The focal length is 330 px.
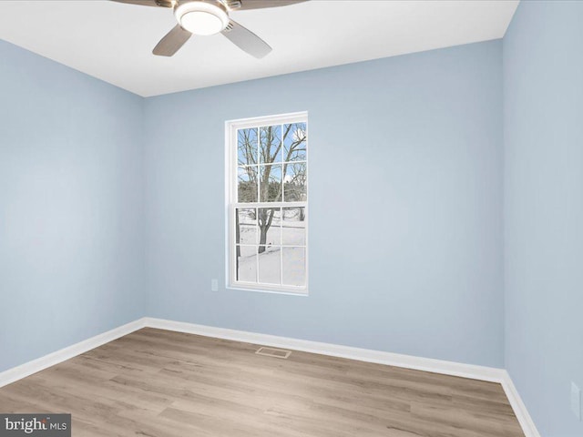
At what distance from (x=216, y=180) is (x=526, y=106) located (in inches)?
114

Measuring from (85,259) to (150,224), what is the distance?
0.87 m

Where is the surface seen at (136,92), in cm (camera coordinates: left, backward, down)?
(185, -396, -151)

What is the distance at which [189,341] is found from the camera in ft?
11.8

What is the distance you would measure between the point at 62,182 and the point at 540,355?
3.99 m

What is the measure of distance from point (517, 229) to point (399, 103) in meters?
1.44

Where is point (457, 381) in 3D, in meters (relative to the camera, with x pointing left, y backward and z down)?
(-1.36, -2.71, 1.33)

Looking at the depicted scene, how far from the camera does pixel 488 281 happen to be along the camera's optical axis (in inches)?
107

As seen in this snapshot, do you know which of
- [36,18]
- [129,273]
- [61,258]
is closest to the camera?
[36,18]

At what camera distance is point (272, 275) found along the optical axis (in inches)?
143

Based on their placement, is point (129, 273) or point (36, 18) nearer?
point (36, 18)

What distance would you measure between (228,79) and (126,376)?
3027 mm

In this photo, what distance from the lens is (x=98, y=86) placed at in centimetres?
354

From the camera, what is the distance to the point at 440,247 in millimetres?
2867

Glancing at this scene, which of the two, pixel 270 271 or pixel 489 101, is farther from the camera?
pixel 270 271

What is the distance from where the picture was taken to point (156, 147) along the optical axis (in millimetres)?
4059

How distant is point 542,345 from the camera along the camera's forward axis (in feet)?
6.15

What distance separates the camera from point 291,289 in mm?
3502

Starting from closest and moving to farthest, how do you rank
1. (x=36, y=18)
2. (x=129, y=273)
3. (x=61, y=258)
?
(x=36, y=18) < (x=61, y=258) < (x=129, y=273)

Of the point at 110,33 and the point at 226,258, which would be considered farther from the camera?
the point at 226,258

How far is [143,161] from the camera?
4125mm

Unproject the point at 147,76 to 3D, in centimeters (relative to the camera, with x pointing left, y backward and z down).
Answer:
(152, -348, -149)

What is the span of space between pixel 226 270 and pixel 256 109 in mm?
1804
